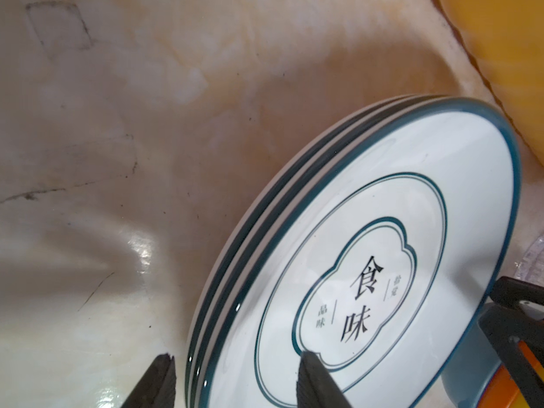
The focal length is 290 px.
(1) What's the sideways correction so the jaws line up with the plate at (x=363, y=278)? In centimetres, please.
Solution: right by 6.8
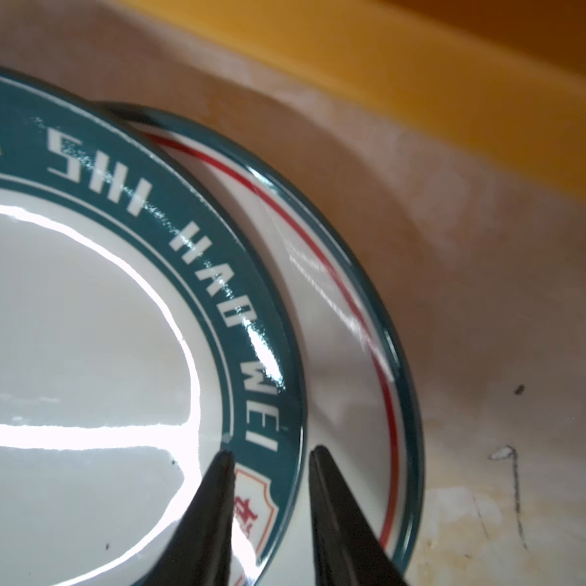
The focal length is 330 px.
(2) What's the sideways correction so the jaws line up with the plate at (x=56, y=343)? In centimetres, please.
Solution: left by 6.8
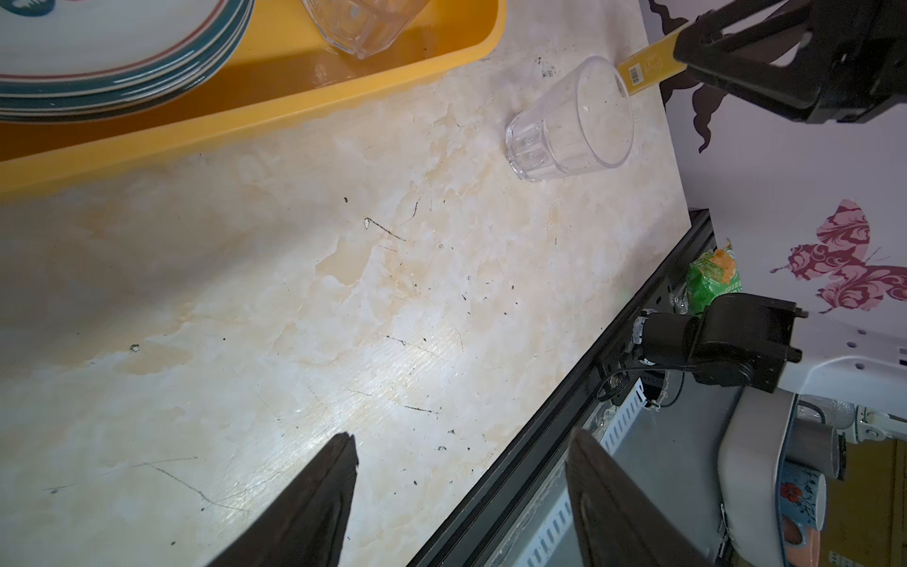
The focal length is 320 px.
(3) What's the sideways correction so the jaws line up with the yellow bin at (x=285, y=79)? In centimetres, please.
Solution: left by 11.0
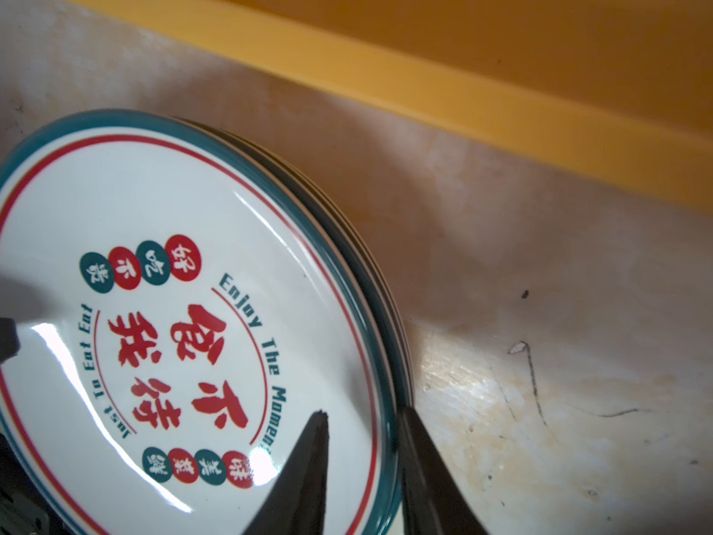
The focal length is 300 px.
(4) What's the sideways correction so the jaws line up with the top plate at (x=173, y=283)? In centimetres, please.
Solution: left by 7.6
